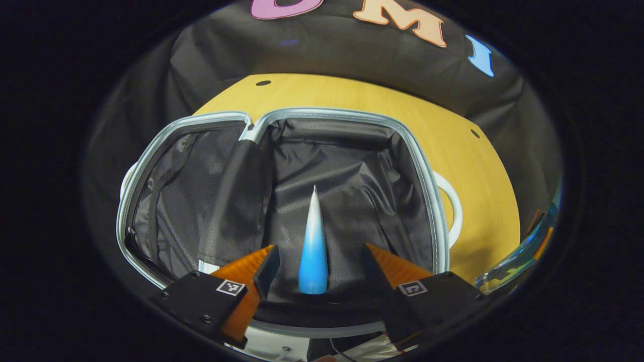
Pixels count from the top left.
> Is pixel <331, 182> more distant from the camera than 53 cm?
no
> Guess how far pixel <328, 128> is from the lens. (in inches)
roughly 8.9 in
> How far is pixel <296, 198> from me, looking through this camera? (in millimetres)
roughly 200 mm
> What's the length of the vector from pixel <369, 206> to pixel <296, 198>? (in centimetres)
roughly 9.6 cm
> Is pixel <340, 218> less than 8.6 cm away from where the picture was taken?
no
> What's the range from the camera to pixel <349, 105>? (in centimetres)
roughly 35.4 cm
